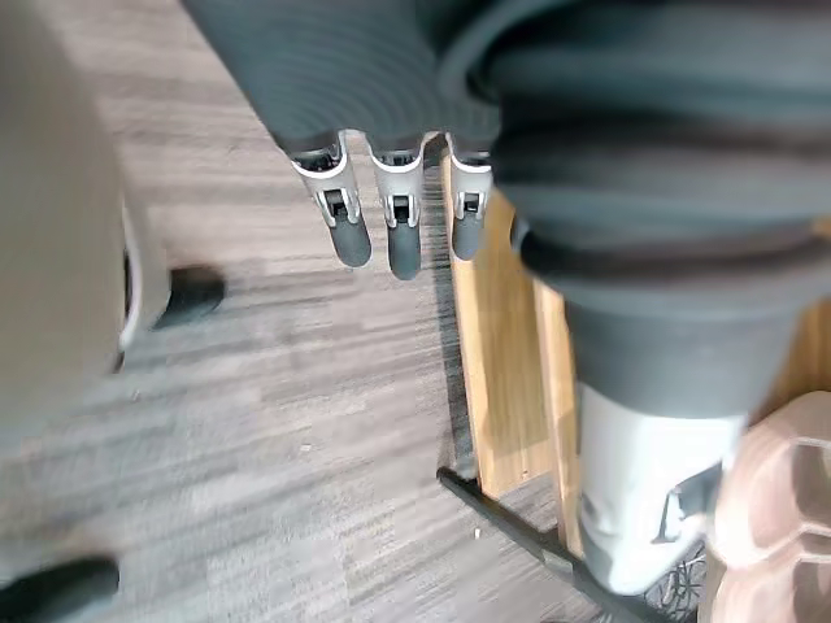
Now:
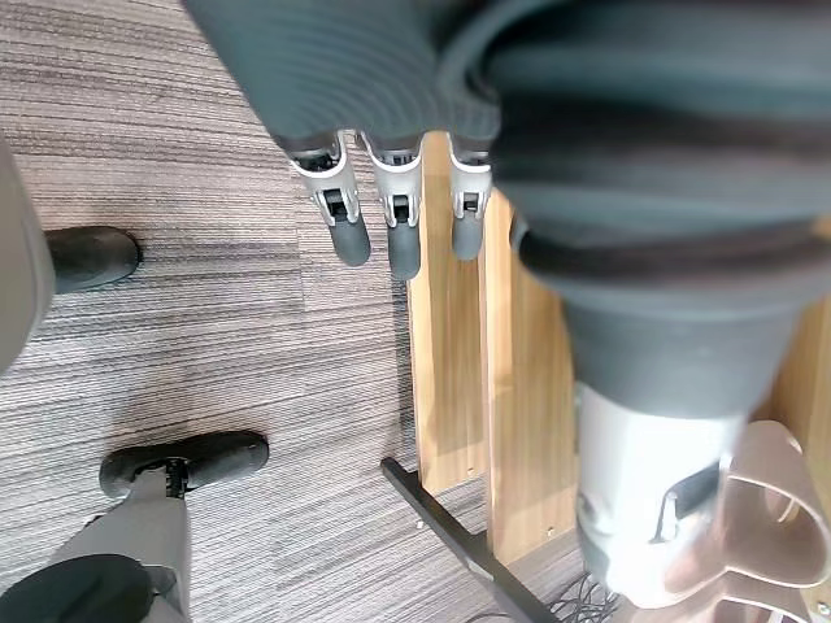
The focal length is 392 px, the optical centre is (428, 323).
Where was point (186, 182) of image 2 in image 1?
[257, 221]
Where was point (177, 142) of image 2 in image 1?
[249, 186]
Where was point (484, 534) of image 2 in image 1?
[556, 530]
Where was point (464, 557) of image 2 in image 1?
[539, 551]
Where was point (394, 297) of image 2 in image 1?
[439, 312]
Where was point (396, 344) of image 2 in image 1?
[444, 356]
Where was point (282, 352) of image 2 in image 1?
[344, 370]
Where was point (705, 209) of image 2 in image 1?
on the gripper
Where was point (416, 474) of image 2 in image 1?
[474, 480]
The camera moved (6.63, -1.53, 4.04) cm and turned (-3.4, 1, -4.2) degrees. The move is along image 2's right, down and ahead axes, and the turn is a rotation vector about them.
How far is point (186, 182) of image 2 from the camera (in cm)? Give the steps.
Match in image 1: (257, 221)
Lens distortion: small
With the camera's turn undone = (257, 221) rotated by (3.4, -1, 4.2) degrees = (255, 182)
Shift in x = 255 - 186 = 69 px
Pixels from centre = 255 - 428 = -173 px
Depth = (focal length · move right - pixels from centre · move ahead) / shift = (392 · 6.63 - (-173) · 4.04) / 69 = (2598.96 - (-698.92)) / 69 = 3297.88 / 69 = 47.8 cm
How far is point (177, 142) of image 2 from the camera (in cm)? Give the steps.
Match in image 1: (249, 186)
Lens distortion: small
With the camera's turn undone = (249, 186) rotated by (3.4, -1, 4.2) degrees = (248, 145)
Shift in x = 248 - 177 = 71 px
Pixels from centre = 248 - 428 = -180 px
Depth = (focal length · move right - pixels from centre · move ahead) / shift = (392 · 6.63 - (-180) · 4.04) / 71 = (2598.96 - (-727.2)) / 71 = 3326.16 / 71 = 46.8 cm
